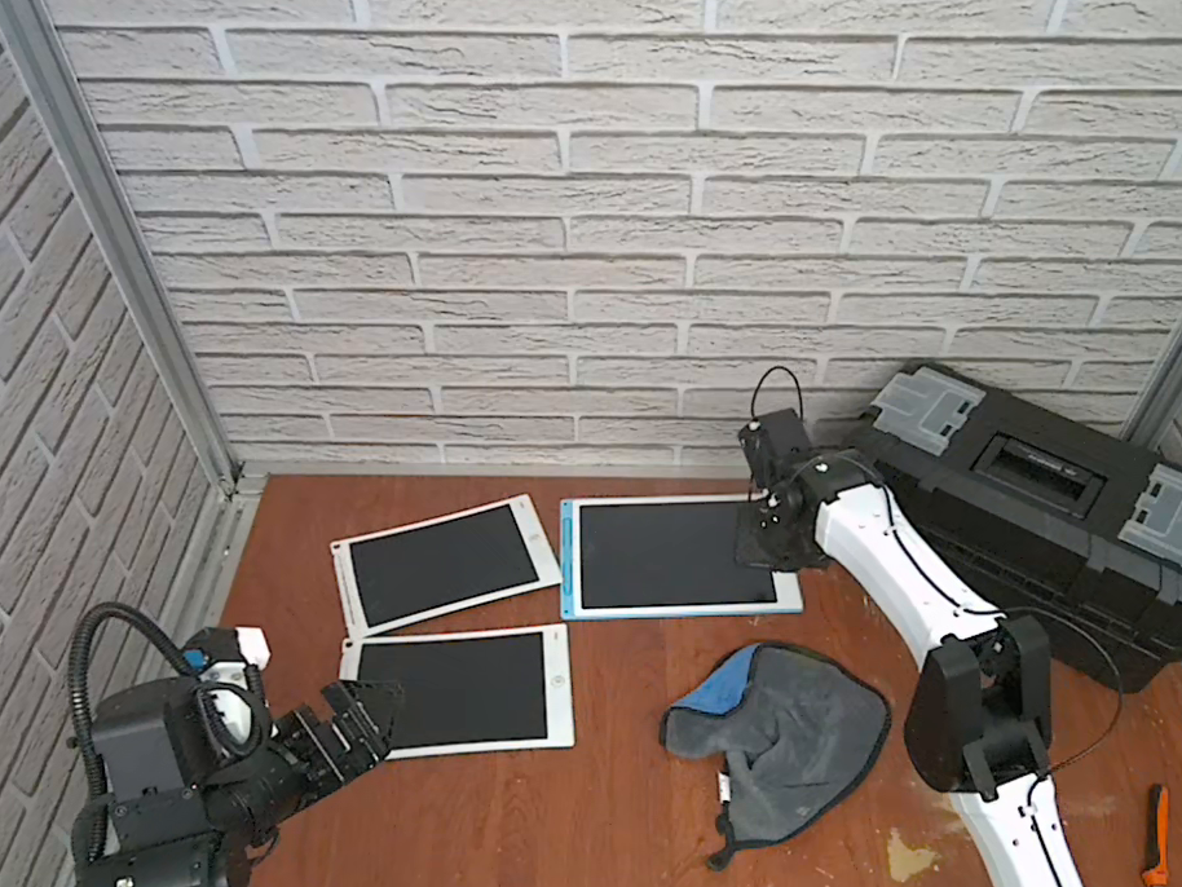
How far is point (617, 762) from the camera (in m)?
0.969
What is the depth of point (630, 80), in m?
0.888
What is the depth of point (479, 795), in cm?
94.8
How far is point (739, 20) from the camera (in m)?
0.846
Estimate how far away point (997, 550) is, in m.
0.988
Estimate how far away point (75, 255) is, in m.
0.941
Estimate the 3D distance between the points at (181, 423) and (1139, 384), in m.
1.194
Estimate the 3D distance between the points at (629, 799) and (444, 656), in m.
0.284
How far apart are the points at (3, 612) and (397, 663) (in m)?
0.375
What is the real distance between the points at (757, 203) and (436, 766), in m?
0.677
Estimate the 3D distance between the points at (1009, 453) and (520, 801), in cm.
63.6
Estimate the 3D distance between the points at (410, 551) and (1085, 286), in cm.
84.5
